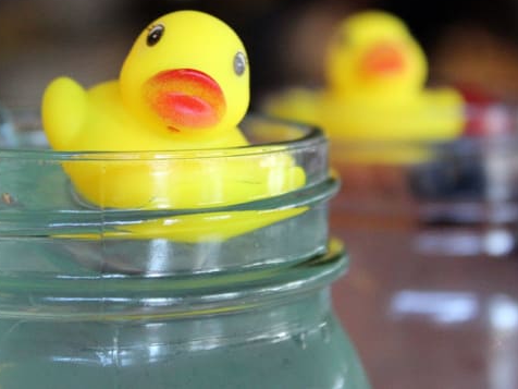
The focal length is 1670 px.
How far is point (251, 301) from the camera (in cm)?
23.9
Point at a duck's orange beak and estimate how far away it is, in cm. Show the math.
Position in the image: (185, 98)
Edges: (144, 87), (224, 109)
Apparent span = sqrt((224 - 144)^2 + (109 - 87)^2) = 83 px
Real span: about 1.2 cm
Distance = focal length * real span / apparent span = 1670 * 1.2 / 83 = 24.1 cm
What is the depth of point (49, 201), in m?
0.237
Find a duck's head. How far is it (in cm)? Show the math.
Position in the image: (186, 75)
Edges: (121, 68), (248, 84)
Apparent span = sqrt((248 - 121)^2 + (84 - 68)^2) = 128 px
Real span: about 1.9 cm
Distance = focal length * real span / apparent span = 1670 * 1.9 / 128 = 24.8 cm
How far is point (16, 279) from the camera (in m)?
0.235
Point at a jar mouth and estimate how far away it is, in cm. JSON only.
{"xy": [89, 291], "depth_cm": 23.3}
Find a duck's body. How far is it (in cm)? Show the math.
Position in the image: (170, 133)
Edges: (57, 78), (276, 220)
Apparent span = sqrt((276 - 57)^2 + (220 - 78)^2) = 261 px
Real span: about 3.8 cm
Distance = focal length * real span / apparent span = 1670 * 3.8 / 261 = 24.3 cm
